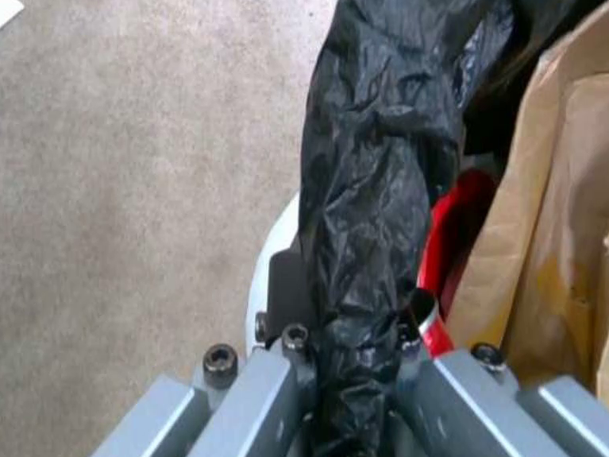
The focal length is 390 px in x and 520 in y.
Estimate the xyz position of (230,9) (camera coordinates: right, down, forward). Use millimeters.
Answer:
(-143, -316, 749)

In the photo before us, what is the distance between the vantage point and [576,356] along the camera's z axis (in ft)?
0.485

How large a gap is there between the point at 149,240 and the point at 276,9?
17.63 inches

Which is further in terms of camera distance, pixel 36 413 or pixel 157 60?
pixel 157 60

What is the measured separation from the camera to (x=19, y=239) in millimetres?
495

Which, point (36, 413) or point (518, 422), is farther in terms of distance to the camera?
point (36, 413)

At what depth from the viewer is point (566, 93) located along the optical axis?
0.152 meters

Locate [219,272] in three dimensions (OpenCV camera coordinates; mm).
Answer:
(-122, 47, 552)

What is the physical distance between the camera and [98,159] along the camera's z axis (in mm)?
565

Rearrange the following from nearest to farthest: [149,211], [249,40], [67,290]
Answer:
1. [67,290]
2. [149,211]
3. [249,40]

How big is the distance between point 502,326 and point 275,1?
73.5 cm

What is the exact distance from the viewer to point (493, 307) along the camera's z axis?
0.566 feet

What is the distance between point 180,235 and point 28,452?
0.265 meters

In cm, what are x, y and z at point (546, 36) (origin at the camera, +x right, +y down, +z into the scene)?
(8.4, -5.0, 13.9)

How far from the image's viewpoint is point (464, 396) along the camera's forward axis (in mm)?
80

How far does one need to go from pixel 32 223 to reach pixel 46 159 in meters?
0.080

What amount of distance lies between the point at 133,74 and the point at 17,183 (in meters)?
0.218

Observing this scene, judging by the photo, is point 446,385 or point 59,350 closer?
point 446,385

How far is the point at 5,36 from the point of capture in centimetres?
59.9

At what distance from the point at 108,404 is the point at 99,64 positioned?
0.412m

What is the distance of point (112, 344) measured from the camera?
47.9cm

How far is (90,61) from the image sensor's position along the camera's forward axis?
62.4 cm

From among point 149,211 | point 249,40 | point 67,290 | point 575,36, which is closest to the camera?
point 575,36
